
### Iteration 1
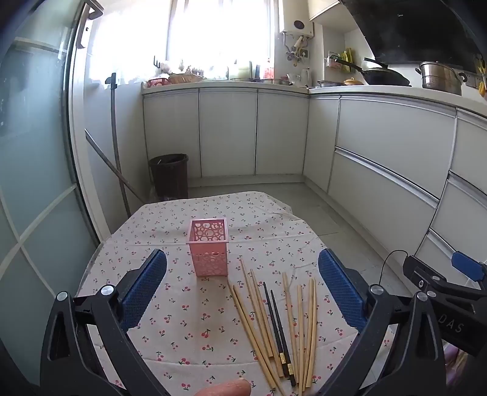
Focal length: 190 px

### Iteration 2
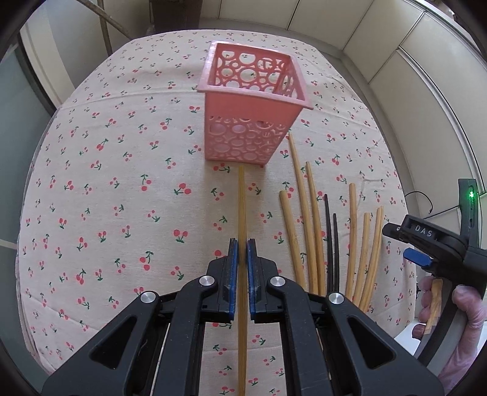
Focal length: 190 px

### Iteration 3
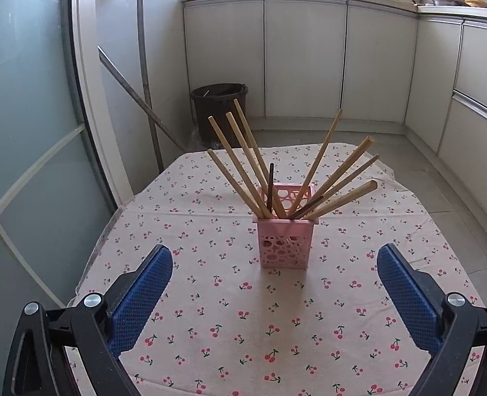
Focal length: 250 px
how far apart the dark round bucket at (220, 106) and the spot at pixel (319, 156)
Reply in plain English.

The distance of the dark round bucket at (220, 106) from the spot at pixel (319, 156) is about 30.8 inches.

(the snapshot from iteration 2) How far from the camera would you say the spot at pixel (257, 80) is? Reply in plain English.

Looking through the camera, the spot at pixel (257, 80) is about 6.4 inches away.

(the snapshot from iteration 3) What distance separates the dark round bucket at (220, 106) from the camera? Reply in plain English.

The camera depth at the dark round bucket at (220, 106) is 39.2 inches.

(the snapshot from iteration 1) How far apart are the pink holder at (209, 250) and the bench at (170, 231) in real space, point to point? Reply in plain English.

The 3D distance between the pink holder at (209, 250) and the bench at (170, 231) comes to 8.4 inches.

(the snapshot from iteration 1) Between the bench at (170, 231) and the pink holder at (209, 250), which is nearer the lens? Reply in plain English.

Of the pink holder at (209, 250) and the bench at (170, 231), the shallower in depth is the pink holder.

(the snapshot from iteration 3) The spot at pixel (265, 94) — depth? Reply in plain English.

The spot at pixel (265, 94) has a depth from the camera of 47.9 inches.

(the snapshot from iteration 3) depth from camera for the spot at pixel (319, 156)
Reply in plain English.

The camera depth at the spot at pixel (319, 156) is 12.2 inches.

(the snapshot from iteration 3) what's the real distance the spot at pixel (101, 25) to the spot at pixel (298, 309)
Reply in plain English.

Measured in 3D, the distance from the spot at pixel (101, 25) to the spot at pixel (298, 309) is 30.1 inches.

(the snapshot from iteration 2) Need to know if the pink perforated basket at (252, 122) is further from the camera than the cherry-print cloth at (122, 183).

No

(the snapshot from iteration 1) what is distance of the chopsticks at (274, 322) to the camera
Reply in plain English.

The distance from the camera to the chopsticks at (274, 322) comes out to 10.6 inches.

